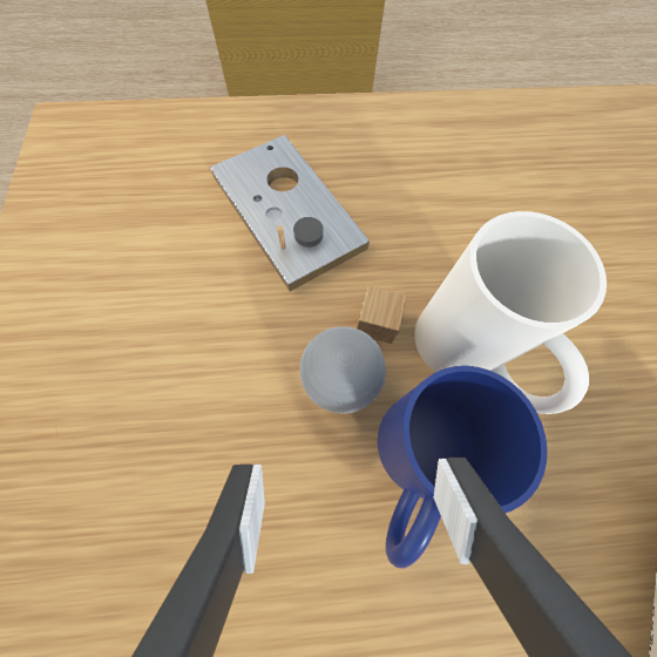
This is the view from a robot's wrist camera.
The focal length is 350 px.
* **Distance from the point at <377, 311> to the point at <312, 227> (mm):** 92 millimetres
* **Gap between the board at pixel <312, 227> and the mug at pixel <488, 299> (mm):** 72 millimetres
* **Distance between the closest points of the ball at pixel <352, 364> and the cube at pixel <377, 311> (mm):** 9 millimetres
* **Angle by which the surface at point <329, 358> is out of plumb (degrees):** 69°
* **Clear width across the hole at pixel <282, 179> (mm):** 28 millimetres
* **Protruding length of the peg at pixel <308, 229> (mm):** 7 millimetres
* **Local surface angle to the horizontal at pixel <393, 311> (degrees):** 0°
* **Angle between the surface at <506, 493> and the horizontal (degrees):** 90°
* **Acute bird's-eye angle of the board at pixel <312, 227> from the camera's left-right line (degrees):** 57°
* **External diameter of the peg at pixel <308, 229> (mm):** 24 millimetres
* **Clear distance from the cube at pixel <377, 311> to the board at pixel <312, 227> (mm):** 40 millimetres
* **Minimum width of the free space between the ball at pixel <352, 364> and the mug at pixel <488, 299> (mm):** 36 millimetres
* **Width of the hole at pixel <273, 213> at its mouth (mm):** 14 millimetres
